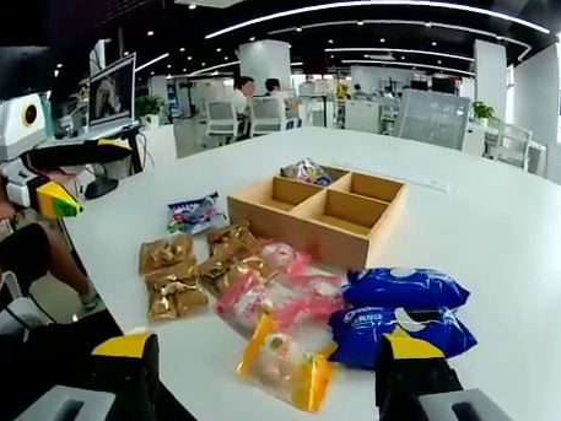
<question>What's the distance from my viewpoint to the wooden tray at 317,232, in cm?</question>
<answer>27.8 cm</answer>
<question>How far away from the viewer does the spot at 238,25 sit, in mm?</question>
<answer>4066 mm</answer>
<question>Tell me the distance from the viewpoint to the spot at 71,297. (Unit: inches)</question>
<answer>44.7 in</answer>
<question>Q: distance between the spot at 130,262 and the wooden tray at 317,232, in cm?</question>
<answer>23.8 cm</answer>
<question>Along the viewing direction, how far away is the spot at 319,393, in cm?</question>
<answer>14.0 cm</answer>
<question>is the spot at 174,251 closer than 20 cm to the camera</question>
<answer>no</answer>
